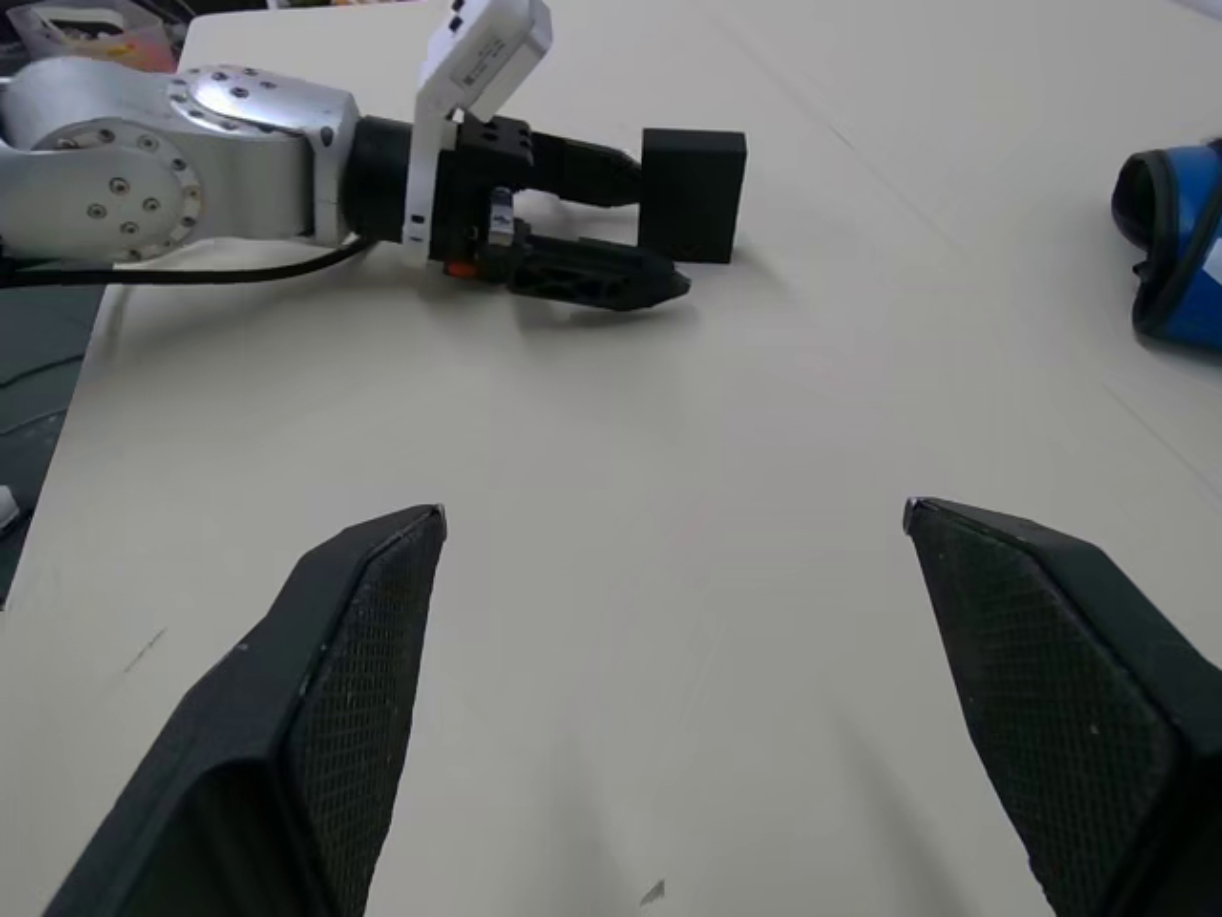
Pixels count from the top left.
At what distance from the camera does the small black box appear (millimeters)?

315

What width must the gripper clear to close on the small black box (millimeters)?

42

